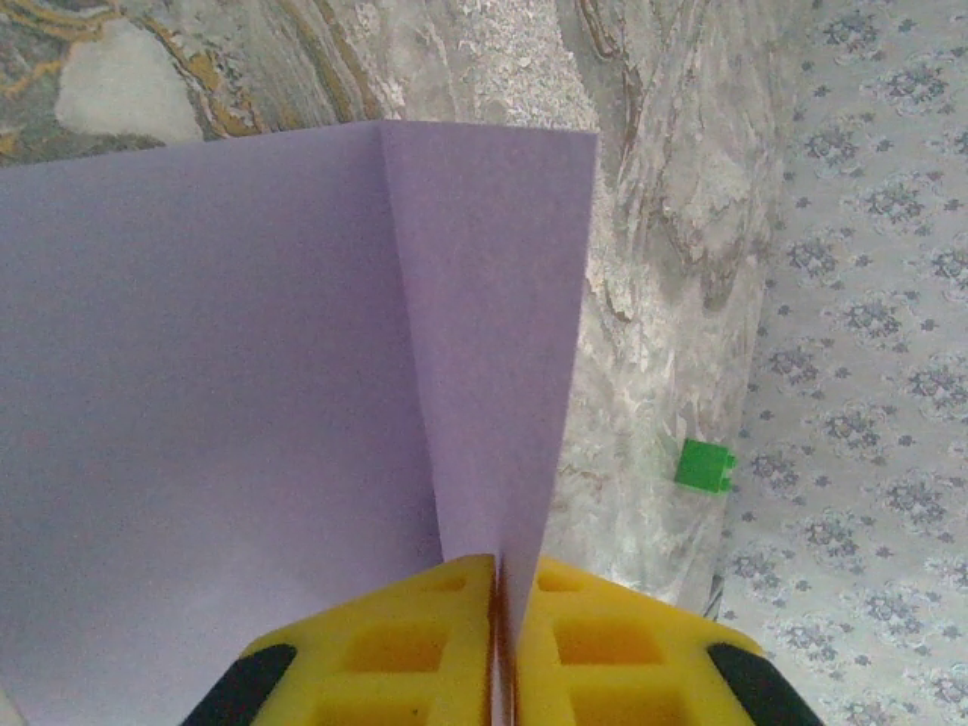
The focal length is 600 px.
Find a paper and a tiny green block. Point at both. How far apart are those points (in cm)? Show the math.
Paper: pixel (288, 351), depth ≈ 11.2 cm
Tiny green block: pixel (704, 469), depth ≈ 39.5 cm
Offset in the image plane ≈ 19.4 cm
Depth offset = 39.5 − 11.2 = 28.3 cm
Distance = √(offset in the image plane² + depth offset²) = √(19.4² + 28.3²) = 34.3 cm
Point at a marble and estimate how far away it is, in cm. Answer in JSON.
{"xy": [681, 83], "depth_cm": 28.5}
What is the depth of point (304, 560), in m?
0.127
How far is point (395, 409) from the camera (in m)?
0.136
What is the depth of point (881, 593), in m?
0.590
